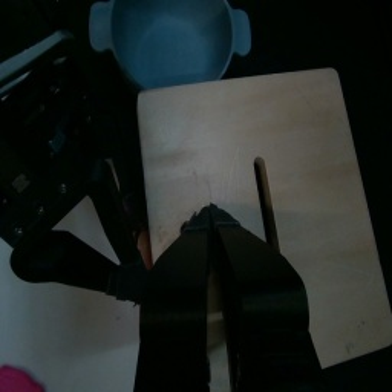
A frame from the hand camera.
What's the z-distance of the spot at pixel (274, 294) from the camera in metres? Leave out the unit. 0.071
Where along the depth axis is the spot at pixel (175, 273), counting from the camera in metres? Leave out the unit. 0.080
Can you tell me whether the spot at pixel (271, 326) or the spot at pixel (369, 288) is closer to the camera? spot at pixel (271, 326)
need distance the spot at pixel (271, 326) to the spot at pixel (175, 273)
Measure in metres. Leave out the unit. 0.032
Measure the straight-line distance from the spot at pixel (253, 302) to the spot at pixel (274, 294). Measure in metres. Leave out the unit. 0.007
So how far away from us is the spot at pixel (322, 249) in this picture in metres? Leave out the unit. 0.152
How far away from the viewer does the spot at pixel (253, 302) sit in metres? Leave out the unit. 0.071
